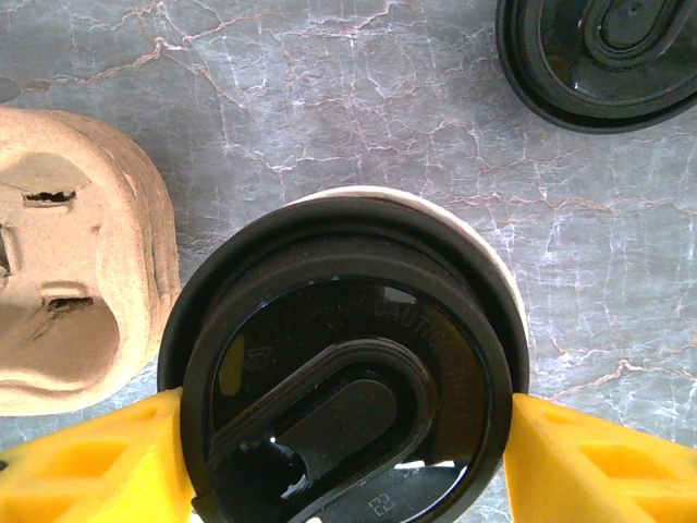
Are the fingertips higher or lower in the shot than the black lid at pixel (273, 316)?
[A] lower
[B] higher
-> [A] lower
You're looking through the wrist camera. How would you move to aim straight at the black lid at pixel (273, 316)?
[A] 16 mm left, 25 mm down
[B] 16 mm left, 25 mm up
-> [B] 16 mm left, 25 mm up
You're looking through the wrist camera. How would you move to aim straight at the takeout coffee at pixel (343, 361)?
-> 2 mm left, 17 mm up
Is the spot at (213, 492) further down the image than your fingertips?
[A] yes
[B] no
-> [A] yes
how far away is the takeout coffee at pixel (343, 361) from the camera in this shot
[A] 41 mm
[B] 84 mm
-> [B] 84 mm
